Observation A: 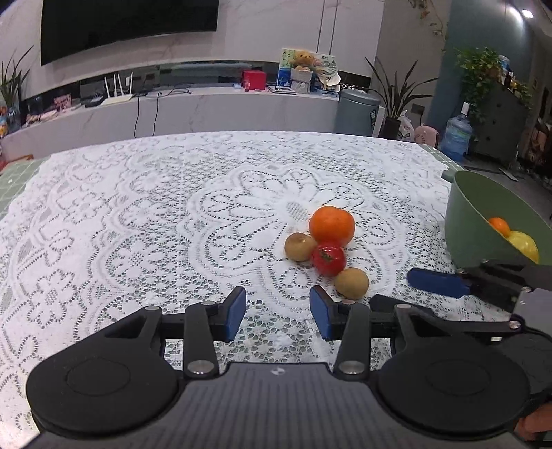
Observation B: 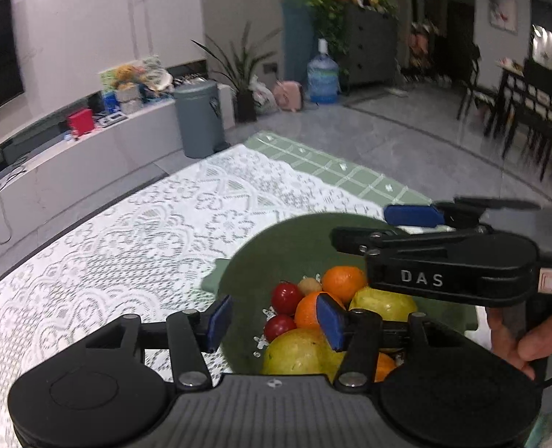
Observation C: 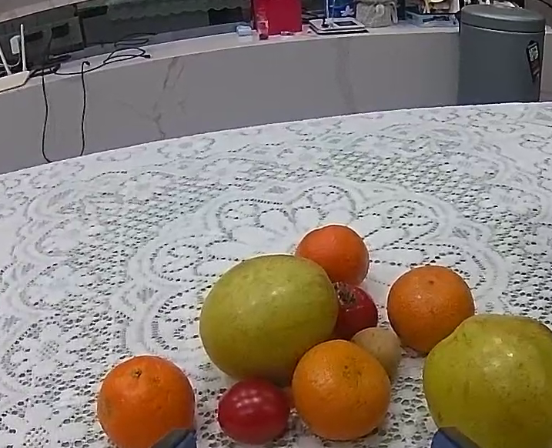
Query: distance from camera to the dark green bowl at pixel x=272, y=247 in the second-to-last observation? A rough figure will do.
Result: Maybe 25 cm.
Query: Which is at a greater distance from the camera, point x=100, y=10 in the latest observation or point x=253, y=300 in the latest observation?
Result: Point x=100, y=10 in the latest observation is further away.
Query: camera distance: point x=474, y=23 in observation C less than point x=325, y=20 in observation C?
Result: yes
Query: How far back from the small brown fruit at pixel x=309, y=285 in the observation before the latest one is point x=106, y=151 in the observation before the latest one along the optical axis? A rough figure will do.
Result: Just about 96 cm.
